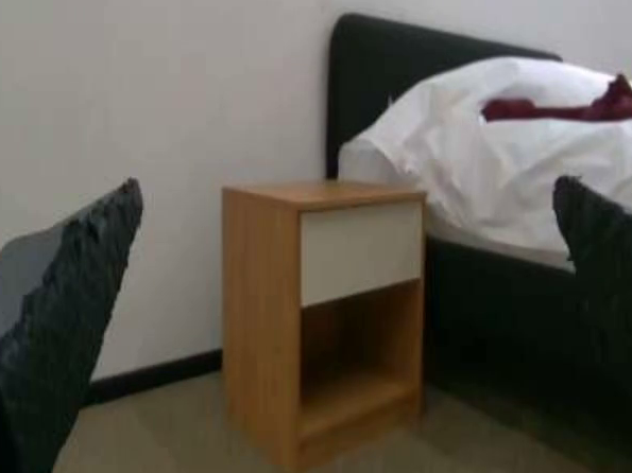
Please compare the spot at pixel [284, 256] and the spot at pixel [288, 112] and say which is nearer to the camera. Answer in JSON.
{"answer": "spot at pixel [284, 256]"}
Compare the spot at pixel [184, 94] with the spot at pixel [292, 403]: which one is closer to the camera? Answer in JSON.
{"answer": "spot at pixel [292, 403]"}
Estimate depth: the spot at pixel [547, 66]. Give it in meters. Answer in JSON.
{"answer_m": 1.58}
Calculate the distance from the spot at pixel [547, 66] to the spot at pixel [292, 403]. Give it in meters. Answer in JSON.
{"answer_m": 1.12}
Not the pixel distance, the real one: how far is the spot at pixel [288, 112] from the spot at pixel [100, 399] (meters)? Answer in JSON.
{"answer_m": 0.83}
